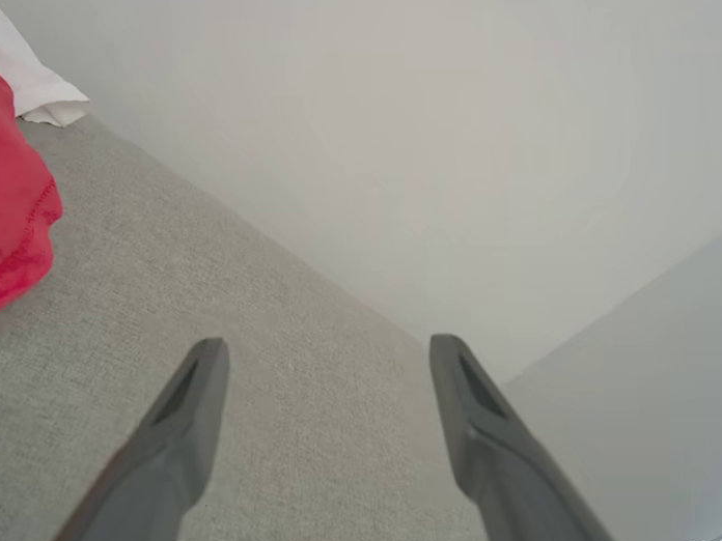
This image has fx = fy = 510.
The estimated depth of the spot at pixel x=158, y=373 from the camera is 0.24 meters.
Between the spot at pixel x=209, y=539 and the spot at pixel x=528, y=67, the lens is nearest to the spot at pixel x=209, y=539.
From the lens, the spot at pixel x=371, y=266 is about 0.71 meters away.
Given the spot at pixel x=178, y=429 and the spot at pixel x=133, y=280, the farther one from the lens is the spot at pixel x=133, y=280.
The spot at pixel x=528, y=67 and the spot at pixel x=178, y=429 are 0.60 meters apart.
The distance from the camera to the spot at pixel x=519, y=296 comes out to 0.78 meters.
The segment joining the spot at pixel x=158, y=373 and the spot at pixel x=133, y=280 has a length of 0.06 meters.
